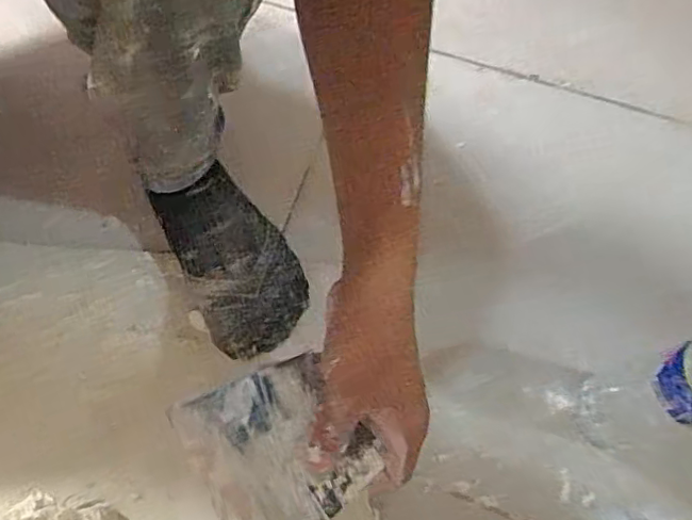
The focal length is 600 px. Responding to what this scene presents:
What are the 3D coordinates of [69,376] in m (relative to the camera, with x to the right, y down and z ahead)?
(-0.226, 0.095, 0.454)

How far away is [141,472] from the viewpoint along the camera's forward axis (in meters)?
0.429

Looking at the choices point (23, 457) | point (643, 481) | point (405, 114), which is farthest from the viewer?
point (643, 481)

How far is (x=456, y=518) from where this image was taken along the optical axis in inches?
18.24

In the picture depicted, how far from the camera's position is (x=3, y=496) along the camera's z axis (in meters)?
0.404

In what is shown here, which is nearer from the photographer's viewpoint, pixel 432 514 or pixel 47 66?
pixel 432 514

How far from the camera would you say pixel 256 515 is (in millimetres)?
339

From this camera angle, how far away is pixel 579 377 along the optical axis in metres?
0.520

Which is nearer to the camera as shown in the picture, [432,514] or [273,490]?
[273,490]

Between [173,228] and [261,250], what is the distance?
0.248ft

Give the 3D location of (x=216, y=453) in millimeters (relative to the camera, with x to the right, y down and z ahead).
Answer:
(-79, 117, 351)

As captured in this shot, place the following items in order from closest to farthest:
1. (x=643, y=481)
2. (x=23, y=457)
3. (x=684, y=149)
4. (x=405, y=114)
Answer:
(x=405, y=114) → (x=23, y=457) → (x=643, y=481) → (x=684, y=149)

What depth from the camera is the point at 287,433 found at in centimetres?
35.5

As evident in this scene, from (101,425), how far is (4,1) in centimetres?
47.9

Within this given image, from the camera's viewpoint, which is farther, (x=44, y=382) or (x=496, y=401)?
(x=496, y=401)

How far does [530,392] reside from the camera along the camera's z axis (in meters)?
0.512

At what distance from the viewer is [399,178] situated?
336mm

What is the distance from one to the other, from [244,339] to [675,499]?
330mm

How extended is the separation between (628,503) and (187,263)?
0.371m

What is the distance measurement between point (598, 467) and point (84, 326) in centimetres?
41.6

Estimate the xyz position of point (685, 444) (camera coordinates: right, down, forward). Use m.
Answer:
(0.242, 0.136, 0.486)

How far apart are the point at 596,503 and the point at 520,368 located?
0.110 m

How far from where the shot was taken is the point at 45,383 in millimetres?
448
